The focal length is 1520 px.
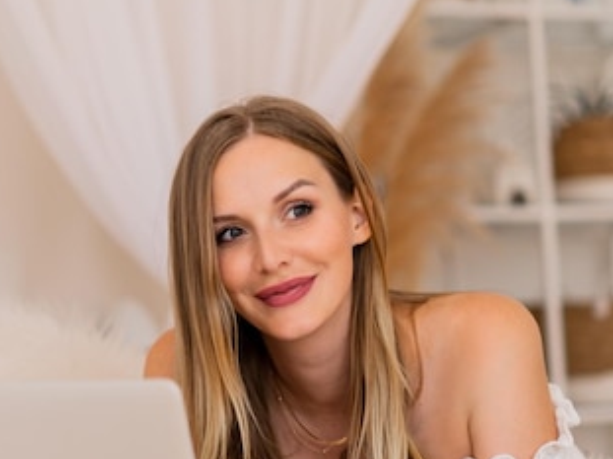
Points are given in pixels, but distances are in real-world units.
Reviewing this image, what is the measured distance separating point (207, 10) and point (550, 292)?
6.31 feet

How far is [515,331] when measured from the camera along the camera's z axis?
2.02 meters

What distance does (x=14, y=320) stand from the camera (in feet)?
7.91

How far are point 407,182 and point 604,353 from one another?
732 millimetres

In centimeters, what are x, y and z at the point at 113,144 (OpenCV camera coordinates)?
(-34, -15, 270)

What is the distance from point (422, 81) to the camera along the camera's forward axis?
4309 millimetres

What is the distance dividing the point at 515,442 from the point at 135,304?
69.5 inches

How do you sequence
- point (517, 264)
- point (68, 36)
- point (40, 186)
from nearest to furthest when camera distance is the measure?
point (68, 36) → point (40, 186) → point (517, 264)

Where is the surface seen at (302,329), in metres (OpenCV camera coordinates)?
(0.00, 0.13, 1.94)

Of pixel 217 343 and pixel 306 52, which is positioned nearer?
pixel 217 343

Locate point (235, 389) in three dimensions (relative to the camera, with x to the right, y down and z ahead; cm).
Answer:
(-9, 21, 199)

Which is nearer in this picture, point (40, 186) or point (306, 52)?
point (306, 52)

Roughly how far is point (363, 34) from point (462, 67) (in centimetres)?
172

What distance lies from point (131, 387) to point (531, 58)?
3.33m

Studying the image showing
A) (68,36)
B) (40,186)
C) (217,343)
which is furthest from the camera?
(40,186)

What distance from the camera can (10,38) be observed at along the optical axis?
262cm

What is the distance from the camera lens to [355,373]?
2022 mm

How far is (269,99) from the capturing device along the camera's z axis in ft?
6.72

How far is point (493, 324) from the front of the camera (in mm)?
2020

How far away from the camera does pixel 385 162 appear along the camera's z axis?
14.1 feet

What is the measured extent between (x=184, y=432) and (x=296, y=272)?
70 centimetres

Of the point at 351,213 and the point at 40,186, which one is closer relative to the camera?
the point at 351,213

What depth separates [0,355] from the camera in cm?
231
